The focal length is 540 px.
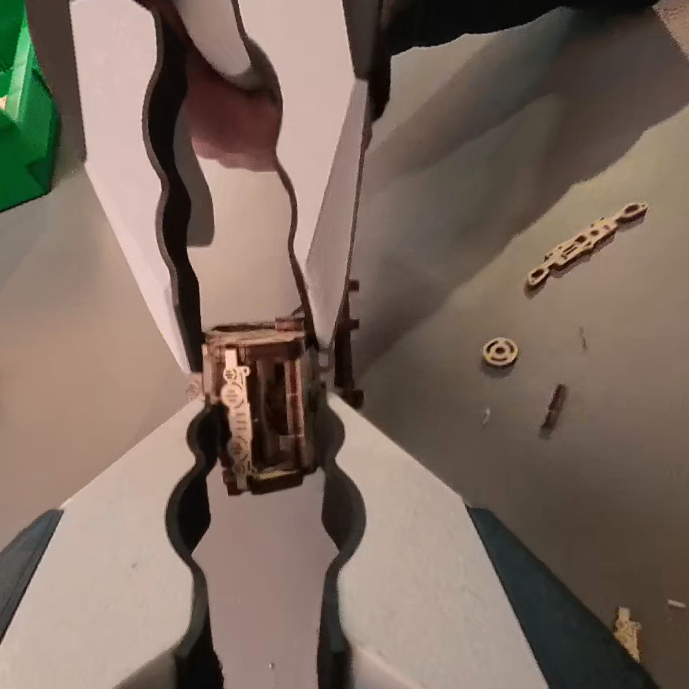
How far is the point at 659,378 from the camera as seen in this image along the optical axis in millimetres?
217

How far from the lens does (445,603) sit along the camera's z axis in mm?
73

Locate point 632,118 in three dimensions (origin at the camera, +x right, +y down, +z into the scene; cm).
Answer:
(12.6, -9.6, 29.4)

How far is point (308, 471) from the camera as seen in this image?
13.1 centimetres

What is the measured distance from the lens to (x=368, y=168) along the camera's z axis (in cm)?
31.8

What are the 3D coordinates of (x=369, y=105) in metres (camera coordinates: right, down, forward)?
(0.004, -0.058, 0.155)

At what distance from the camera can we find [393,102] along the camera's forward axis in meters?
0.343

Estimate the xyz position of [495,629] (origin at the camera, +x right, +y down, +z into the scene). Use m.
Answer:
(0.020, 0.038, 0.069)

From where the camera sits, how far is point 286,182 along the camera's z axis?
14.9 centimetres

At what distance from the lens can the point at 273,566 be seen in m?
0.200

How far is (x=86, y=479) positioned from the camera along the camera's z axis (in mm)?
240

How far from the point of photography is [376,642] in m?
0.065
